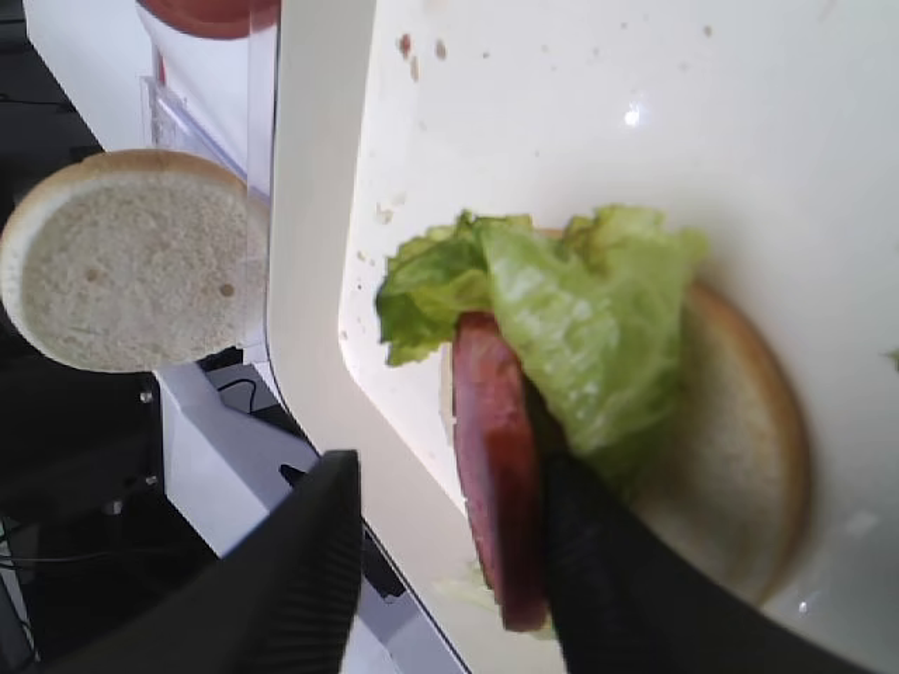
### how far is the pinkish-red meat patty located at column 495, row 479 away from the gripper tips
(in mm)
11 millimetres.

